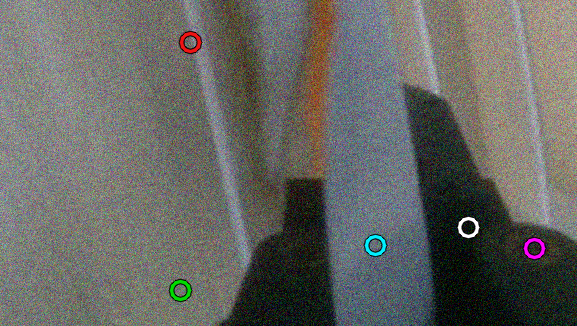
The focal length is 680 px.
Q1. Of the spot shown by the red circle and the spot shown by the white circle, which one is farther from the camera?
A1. The spot shown by the red circle.

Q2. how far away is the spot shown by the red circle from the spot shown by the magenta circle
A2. Approx. 19.2 cm.

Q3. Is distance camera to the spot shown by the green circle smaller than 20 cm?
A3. No.

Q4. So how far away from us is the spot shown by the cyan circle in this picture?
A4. Approx. 7.4 cm.

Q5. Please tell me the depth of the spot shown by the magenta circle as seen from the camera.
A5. Approx. 7.5 cm.

